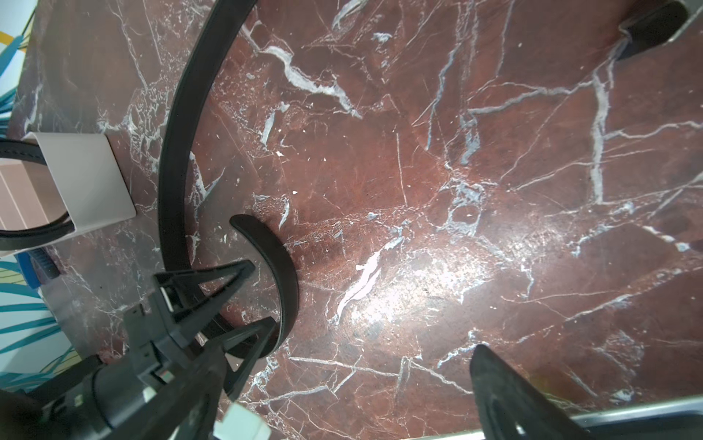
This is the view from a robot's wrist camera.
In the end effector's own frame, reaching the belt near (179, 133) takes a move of 7.7 in to the left, 1.6 in up and 9.2 in forward.
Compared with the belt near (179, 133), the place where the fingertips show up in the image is lower.
